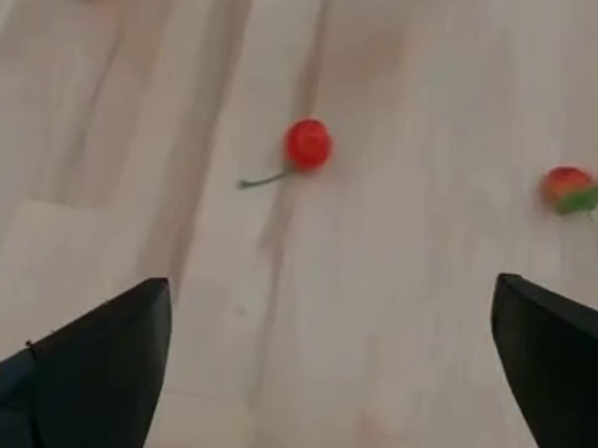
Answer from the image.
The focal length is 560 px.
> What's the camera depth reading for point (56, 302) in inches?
About 10.5 inches
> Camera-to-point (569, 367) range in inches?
About 3.3 inches
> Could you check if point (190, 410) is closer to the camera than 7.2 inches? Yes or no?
No
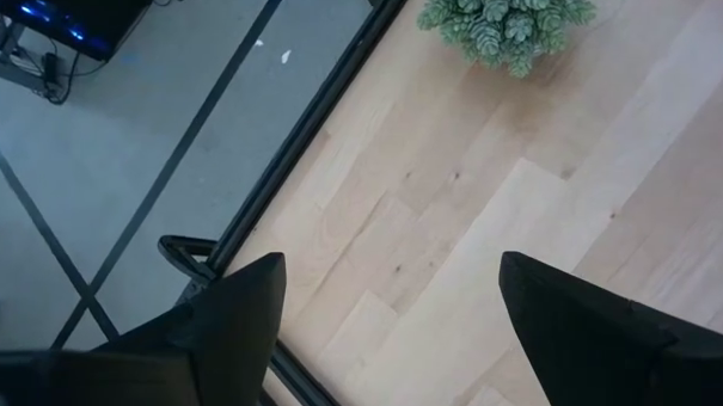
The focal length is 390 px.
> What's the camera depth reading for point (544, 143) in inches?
About 14.2 inches
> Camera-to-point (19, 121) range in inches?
About 93.6 inches
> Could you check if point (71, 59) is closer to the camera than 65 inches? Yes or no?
No
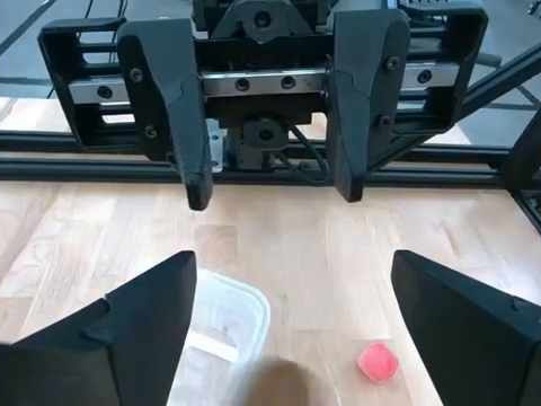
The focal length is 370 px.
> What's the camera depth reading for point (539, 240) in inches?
About 17.4 inches
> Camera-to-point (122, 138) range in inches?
About 7.1 inches
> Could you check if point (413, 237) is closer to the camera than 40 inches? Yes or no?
Yes
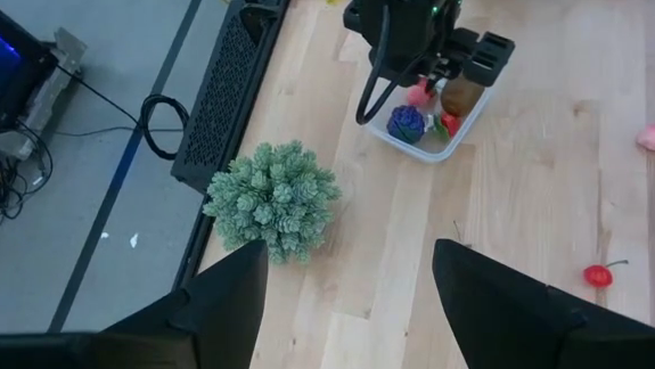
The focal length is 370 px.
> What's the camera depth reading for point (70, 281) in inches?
About 63.8 inches
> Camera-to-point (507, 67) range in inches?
About 20.8 inches
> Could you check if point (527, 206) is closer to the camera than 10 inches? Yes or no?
No
